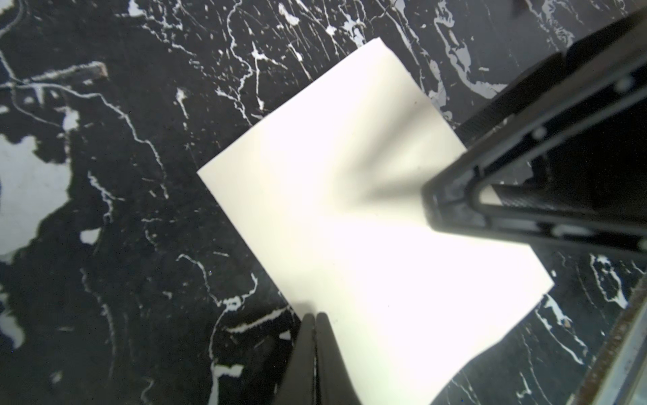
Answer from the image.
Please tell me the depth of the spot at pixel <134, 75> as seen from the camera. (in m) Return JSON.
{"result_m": 0.099}
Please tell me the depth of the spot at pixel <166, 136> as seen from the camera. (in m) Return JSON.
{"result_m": 0.098}
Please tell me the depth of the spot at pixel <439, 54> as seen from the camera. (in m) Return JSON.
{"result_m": 0.154}
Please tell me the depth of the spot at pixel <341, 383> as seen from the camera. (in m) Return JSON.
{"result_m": 0.061}
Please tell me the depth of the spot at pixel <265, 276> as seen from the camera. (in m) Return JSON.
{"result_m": 0.098}
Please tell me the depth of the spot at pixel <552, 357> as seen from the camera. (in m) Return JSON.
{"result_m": 0.132}
